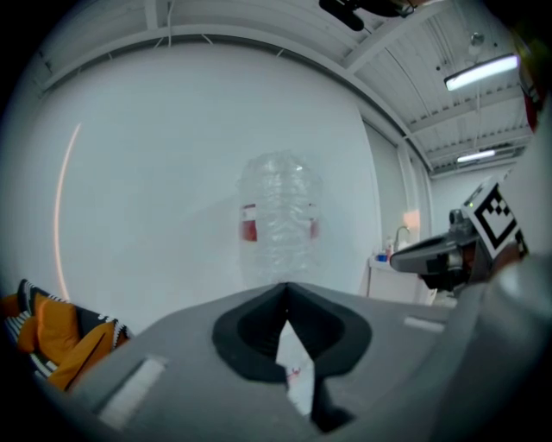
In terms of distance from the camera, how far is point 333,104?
0.949 m

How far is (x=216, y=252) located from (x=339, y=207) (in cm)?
75.8

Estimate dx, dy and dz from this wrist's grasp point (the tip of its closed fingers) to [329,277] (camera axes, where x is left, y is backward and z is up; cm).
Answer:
(-30.0, -62.6, -30.7)

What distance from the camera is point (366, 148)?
105.2cm

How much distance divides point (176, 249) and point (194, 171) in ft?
1.117

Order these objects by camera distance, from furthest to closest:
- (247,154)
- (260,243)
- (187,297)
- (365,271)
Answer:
(365,271) > (247,154) > (187,297) > (260,243)

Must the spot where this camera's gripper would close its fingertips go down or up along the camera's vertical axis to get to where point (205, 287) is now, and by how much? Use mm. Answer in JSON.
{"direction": "down", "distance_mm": 241}

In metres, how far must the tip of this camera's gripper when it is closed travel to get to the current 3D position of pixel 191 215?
0.531

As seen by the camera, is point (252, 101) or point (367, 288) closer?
point (252, 101)

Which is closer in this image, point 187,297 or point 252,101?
point 187,297

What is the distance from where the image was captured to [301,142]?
72.8cm

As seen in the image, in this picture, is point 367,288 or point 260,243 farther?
point 367,288

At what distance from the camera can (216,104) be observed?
53.8 centimetres

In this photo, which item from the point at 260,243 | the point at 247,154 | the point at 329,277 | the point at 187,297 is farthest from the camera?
the point at 329,277

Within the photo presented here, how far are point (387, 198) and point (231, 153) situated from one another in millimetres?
1588

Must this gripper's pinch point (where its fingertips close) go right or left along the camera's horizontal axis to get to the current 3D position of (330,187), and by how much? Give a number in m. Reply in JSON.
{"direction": "right", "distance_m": 0.316}

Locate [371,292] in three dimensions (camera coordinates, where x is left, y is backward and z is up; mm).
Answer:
(-719, -822, -576)

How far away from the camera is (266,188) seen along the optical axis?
36.8cm

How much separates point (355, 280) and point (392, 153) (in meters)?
2.030

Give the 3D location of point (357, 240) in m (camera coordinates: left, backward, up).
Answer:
(-0.562, -0.857, -0.153)

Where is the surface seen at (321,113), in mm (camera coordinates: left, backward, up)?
(-331, -850, 856)

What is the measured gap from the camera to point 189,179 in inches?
18.91

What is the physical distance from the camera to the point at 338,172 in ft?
2.734

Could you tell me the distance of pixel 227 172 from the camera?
1.793 feet

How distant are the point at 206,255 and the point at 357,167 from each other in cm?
119.7

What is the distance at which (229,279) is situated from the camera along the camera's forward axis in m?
0.518

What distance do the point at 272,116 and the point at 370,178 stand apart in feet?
3.162
